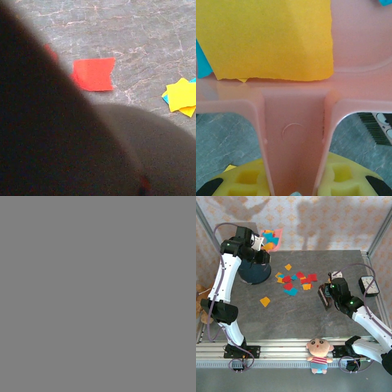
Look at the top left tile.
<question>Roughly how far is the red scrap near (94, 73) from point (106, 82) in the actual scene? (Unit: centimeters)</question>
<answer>Approx. 2.6 cm</answer>
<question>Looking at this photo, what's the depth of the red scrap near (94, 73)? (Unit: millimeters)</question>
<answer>Approx. 369 mm</answer>
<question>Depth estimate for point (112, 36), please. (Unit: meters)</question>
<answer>Approx. 0.404 m</answer>
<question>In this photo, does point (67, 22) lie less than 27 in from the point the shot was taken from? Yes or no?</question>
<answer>Yes</answer>
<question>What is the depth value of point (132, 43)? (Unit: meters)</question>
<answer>Approx. 0.392 m</answer>
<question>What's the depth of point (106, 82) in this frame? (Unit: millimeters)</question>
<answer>Approx. 359 mm</answer>
